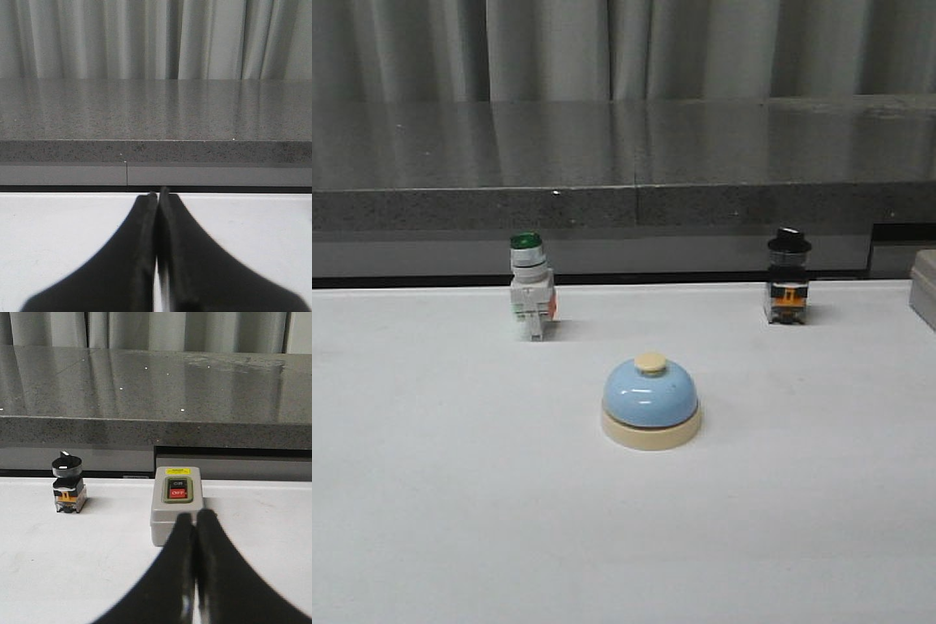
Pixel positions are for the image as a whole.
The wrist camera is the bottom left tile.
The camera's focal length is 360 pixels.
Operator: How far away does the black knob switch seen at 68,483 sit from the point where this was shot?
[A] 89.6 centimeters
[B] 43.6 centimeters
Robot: B
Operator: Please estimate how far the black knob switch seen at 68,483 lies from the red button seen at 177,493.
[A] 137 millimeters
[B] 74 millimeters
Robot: A
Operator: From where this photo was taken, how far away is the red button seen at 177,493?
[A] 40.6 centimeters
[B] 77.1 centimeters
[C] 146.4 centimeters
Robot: A
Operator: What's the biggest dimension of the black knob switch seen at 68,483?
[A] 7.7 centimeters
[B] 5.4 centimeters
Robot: A
